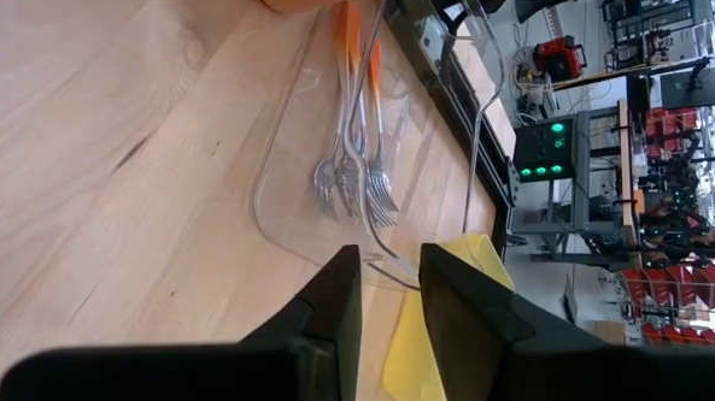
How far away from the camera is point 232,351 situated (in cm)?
3.5

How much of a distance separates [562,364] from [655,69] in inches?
171.70

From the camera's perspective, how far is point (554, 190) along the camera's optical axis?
11.230 ft

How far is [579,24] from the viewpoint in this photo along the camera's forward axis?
4496 mm

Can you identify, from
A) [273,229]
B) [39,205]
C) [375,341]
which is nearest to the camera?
[39,205]

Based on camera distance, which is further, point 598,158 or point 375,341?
point 598,158

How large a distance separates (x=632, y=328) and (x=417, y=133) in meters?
5.29

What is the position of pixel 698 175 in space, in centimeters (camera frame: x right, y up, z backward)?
(291.7, 21.5, -336.1)

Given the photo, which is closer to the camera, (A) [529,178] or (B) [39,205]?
(B) [39,205]

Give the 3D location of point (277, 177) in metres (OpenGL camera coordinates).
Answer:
(-0.059, 0.017, -0.287)

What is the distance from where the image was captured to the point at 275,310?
0.28 metres

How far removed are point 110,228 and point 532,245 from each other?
3726mm

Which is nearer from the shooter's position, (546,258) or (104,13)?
(104,13)

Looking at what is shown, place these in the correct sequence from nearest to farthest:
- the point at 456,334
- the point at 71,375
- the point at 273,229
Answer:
the point at 71,375, the point at 456,334, the point at 273,229

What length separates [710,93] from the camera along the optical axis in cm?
325.1

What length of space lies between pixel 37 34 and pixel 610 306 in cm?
593.8

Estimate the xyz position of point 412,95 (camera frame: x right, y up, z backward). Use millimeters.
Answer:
(65, 122, -455)

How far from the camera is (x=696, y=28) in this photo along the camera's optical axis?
3.87 metres

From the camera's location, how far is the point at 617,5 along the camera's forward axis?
15.336ft

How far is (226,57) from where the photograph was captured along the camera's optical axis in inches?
10.20

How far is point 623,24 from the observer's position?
14.797ft

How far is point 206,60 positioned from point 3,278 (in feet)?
0.52

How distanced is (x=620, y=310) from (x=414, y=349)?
5.37 metres
